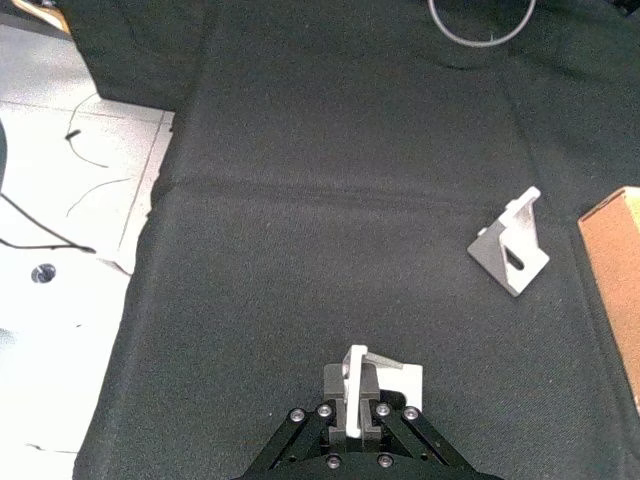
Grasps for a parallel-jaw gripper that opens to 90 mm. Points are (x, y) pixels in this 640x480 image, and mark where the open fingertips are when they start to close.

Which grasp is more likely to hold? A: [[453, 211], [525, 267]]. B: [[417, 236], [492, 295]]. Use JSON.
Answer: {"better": "A", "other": "slips"}

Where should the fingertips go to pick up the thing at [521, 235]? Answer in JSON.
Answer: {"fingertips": [[506, 186], [513, 314]]}

